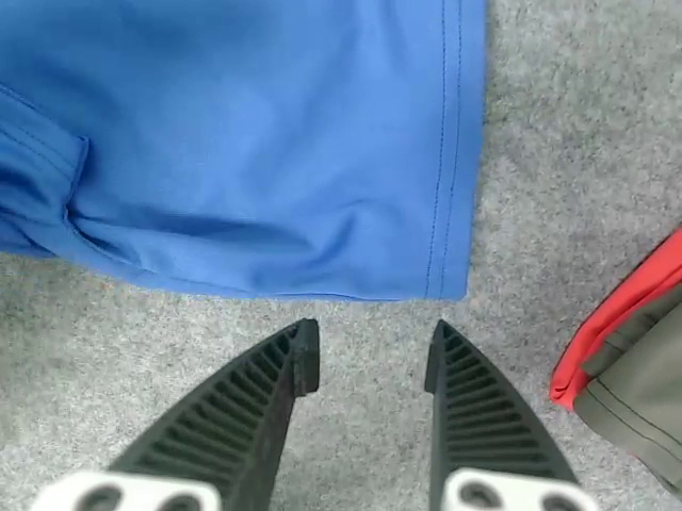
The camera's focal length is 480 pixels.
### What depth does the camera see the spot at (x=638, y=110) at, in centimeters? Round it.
24 cm

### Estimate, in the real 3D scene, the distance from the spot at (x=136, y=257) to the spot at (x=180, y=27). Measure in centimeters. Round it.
11 cm

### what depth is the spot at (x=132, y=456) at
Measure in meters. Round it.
0.08 m

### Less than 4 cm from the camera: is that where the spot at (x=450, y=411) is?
no

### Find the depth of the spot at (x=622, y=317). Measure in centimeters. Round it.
25 cm

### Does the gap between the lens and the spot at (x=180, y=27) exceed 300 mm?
no

